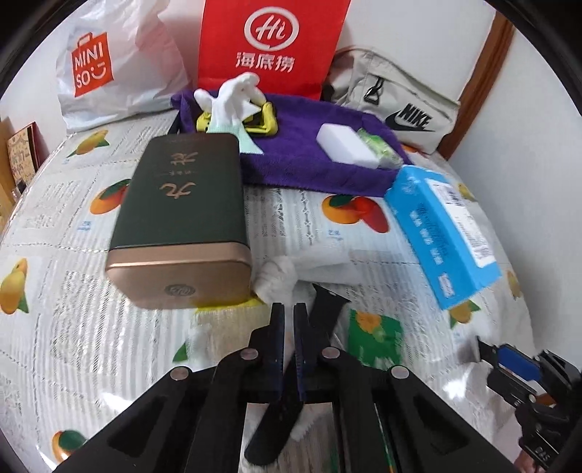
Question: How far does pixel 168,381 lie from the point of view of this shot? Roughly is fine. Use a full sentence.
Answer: In this image, the depth of pixel 168,381 is roughly 60 millimetres.

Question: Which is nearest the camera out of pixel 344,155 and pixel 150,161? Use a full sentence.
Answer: Pixel 344,155 and pixel 150,161 differ in depth, and the closer of them is pixel 150,161.

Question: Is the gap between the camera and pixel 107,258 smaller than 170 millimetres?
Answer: Yes.

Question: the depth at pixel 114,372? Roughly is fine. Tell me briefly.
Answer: Judging by eye, pixel 114,372 is 99 millimetres from the camera.

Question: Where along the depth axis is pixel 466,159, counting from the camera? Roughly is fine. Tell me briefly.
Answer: Along the camera's viewing axis, pixel 466,159 is 495 millimetres out.

